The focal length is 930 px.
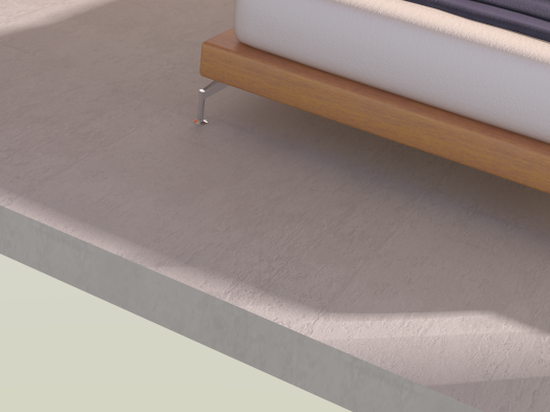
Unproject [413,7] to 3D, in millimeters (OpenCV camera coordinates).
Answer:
(447, -642, 2996)

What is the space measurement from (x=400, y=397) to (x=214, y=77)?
55.8 inches

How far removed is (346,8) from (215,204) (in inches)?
29.7

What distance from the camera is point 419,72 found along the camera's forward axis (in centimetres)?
291

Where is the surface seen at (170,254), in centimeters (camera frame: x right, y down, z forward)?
(-29, 14, 264)

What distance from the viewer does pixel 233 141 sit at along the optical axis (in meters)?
3.29

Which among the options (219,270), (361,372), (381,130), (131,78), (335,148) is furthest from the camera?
(131,78)

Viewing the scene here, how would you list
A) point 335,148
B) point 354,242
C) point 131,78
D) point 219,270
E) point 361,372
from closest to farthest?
point 361,372
point 219,270
point 354,242
point 335,148
point 131,78

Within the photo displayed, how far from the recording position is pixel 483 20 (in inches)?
116

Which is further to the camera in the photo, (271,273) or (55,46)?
(55,46)

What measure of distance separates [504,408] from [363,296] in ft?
1.70

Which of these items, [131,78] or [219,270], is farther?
[131,78]

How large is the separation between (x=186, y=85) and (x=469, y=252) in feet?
4.55

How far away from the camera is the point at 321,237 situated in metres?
2.81

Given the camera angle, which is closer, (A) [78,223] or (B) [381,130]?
(A) [78,223]

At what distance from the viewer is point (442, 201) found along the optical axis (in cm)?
308

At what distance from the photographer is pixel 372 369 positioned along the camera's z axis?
2.33 meters

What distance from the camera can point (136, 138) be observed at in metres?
3.21

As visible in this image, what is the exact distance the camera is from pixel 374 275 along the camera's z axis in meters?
2.66

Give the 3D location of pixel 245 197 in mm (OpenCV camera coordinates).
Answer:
(-94, -27, 2957)

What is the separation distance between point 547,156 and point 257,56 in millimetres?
1030

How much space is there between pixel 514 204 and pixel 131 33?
186 centimetres

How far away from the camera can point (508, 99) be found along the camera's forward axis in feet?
9.20
